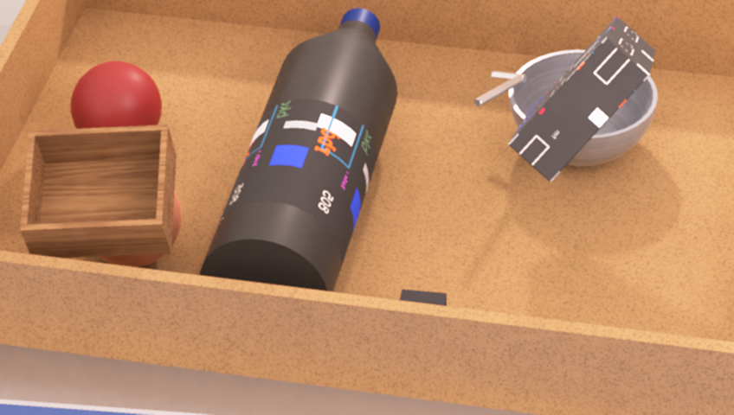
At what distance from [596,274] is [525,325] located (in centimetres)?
16.1

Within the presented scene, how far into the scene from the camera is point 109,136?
1698 millimetres

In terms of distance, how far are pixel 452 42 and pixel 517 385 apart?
40.6cm

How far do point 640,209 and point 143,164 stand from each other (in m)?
0.36

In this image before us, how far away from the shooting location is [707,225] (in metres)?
1.78

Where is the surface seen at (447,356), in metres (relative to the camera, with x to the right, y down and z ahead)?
(0.052, 0.096, 1.624)

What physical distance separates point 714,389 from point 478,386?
0.503 feet

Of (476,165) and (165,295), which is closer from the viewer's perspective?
(165,295)

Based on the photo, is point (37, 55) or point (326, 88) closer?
point (326, 88)

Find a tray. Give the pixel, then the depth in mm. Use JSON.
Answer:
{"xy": [99, 192], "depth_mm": 1712}

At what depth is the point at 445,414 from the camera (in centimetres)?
164.1

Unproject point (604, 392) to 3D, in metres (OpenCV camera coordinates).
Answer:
(0.152, 0.119, 1.615)

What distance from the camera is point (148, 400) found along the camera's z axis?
1.66m

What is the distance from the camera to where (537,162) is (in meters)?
1.62

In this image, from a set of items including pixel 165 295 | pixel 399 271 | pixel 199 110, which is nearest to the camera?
pixel 165 295

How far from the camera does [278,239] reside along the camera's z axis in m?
1.64

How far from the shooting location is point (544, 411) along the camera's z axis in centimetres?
163.7

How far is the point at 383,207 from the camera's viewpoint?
5.914 feet

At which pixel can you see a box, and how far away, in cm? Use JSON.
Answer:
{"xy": [583, 98], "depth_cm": 160.6}
